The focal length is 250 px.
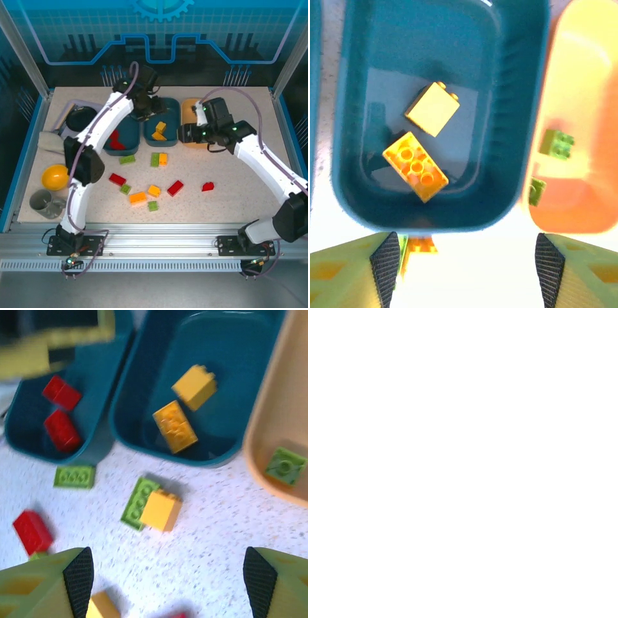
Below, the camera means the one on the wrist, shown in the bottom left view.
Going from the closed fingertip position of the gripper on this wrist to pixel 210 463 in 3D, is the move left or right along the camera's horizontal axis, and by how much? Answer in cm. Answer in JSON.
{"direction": "right", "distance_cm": 4.9}

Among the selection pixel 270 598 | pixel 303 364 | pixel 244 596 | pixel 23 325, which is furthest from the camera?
pixel 303 364

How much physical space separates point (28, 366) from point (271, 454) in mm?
248

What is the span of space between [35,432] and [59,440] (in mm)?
57

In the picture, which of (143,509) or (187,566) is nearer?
(187,566)

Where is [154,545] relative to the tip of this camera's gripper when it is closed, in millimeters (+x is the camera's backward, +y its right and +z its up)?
(-220, -5, -67)

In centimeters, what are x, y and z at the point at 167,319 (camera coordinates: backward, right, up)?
(-34.7, 1.8, 20.0)

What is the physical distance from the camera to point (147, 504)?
11.64 inches

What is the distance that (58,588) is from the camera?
6.7cm

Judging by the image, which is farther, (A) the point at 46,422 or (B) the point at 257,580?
(A) the point at 46,422

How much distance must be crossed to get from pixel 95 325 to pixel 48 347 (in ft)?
0.26

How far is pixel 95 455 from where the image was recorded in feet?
1.11

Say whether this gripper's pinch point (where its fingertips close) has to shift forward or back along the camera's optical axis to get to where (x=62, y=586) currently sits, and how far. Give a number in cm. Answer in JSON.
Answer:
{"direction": "back", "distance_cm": 2.4}

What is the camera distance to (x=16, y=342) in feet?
0.36

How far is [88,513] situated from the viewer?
1.183ft

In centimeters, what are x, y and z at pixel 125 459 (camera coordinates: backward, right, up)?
(-35.8, -3.9, 0.6)

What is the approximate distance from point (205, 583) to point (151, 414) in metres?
0.23

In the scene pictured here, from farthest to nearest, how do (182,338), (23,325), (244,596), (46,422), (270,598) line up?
(46,422) > (182,338) > (244,596) > (23,325) > (270,598)

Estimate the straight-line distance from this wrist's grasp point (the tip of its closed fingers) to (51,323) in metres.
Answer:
0.11

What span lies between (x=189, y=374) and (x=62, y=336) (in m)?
0.22

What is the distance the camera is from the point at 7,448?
0.46m

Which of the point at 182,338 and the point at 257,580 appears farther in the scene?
the point at 182,338

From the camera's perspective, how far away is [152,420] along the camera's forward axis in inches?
13.81

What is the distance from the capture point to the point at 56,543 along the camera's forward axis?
0.37 metres

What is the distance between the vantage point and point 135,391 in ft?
1.08

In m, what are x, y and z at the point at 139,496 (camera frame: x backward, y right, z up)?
(-0.328, -0.019, -0.042)

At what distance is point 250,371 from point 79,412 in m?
0.26
